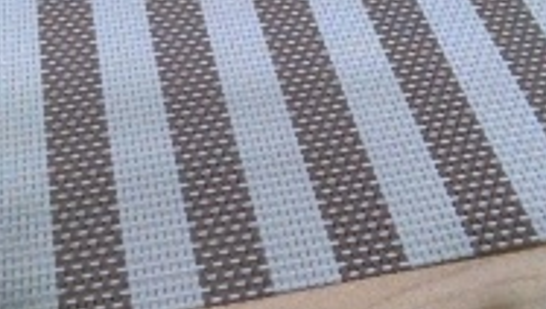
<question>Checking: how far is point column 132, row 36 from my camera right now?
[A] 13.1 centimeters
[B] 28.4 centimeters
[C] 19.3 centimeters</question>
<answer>A</answer>
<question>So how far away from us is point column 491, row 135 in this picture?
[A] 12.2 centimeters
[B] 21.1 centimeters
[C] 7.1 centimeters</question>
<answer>A</answer>
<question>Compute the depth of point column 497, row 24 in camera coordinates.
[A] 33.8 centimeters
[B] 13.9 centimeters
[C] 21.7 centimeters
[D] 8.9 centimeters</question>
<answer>B</answer>
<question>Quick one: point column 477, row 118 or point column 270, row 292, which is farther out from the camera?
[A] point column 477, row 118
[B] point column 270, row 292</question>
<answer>A</answer>
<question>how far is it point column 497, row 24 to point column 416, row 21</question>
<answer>1.7 centimeters</answer>
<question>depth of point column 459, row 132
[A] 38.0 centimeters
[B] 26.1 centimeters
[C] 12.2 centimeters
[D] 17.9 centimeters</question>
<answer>C</answer>
